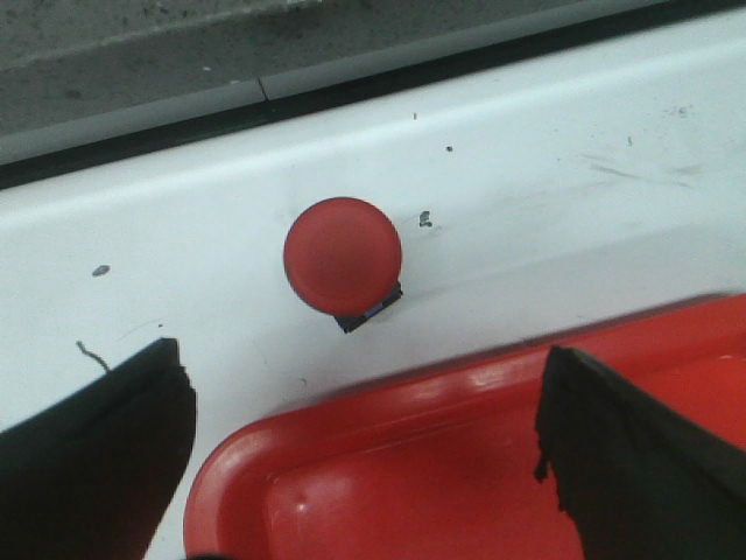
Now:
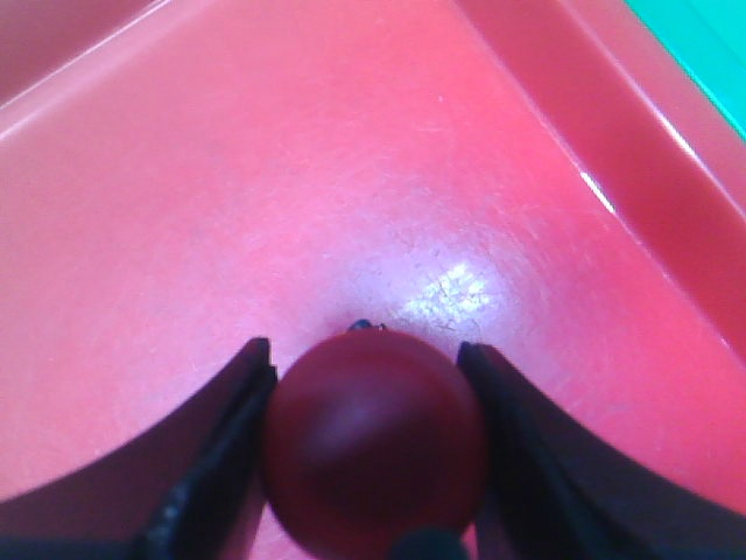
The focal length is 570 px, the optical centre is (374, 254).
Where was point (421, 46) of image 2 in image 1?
out of view
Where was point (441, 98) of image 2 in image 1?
out of view
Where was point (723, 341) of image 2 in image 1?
out of view
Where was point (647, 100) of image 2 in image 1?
out of view
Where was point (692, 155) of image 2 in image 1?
out of view
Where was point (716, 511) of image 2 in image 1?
on the gripper
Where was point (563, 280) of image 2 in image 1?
out of view
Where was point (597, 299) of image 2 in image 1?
out of view
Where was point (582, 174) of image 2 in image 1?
out of view
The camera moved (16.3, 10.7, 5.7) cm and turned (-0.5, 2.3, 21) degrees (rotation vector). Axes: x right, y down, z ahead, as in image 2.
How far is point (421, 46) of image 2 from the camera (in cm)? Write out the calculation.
Same point in image 1: out of view, so can't triangulate
Depth by eye ≈ 18.4 cm
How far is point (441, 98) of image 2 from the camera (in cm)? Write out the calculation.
Same point in image 1: out of view, so can't triangulate
Depth by eye ≈ 18.0 cm
